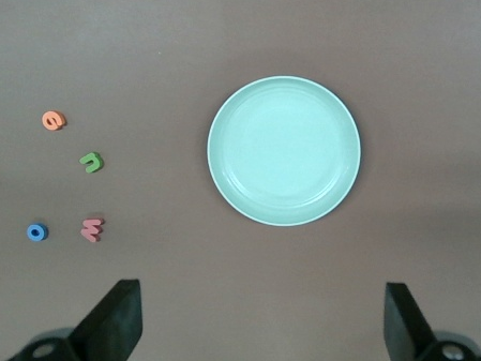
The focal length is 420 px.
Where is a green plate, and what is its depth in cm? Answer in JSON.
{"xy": [284, 150], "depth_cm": 55.8}
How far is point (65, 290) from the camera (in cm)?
60.6
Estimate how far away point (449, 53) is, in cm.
53.4
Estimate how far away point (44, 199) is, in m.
0.583
